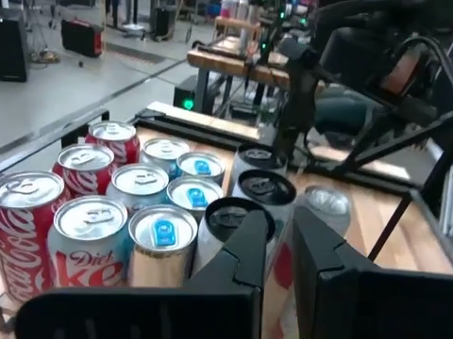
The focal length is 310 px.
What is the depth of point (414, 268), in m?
0.519
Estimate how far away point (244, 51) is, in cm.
189.7
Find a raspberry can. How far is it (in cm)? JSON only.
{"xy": [86, 165], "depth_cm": 30.4}
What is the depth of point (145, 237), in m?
0.224
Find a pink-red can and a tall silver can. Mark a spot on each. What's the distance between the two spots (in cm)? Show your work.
Pink-red can: pixel (29, 194), depth ≈ 25.3 cm
Tall silver can: pixel (163, 227), depth ≈ 23.6 cm
Offset in the image plane ≈ 11.9 cm
Depth offset = 25.3 − 23.6 = 1.7 cm
Straight-line distance = √(offset in the image plane² + depth offset²) = √(11.9² + 1.7²) = 12.0 cm
